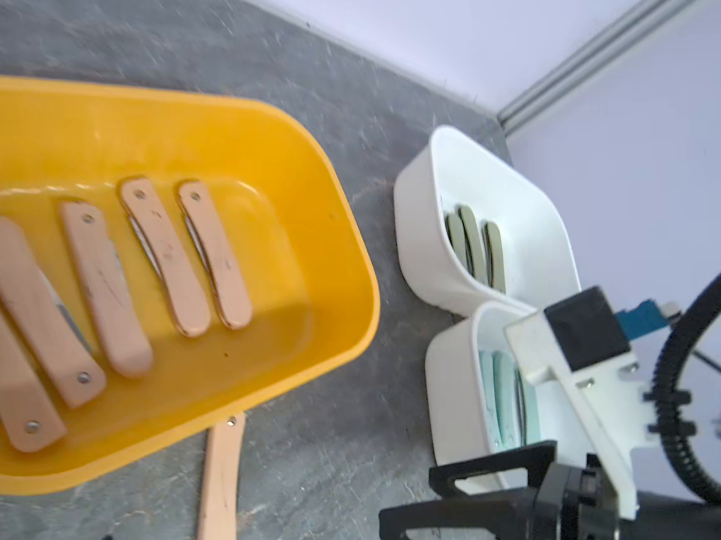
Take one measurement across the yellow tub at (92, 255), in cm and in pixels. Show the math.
Physical size ≈ 16.6 cm
Opposite edges: (24, 78), (166, 446)
Size in the image = √((166 - 24)² + (446 - 78)²) = 394 px
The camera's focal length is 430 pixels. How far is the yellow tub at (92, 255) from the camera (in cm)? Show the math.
Depth = focal length × physical size / size in the image = 430 × 16.6 / 394 = 18.1 cm
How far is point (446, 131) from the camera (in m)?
0.404
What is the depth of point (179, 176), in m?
0.291
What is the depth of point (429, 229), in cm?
36.9
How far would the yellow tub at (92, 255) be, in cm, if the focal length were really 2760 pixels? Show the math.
Depth = focal length × physical size / size in the image = 2760 × 16.6 / 394 = 116.3 cm
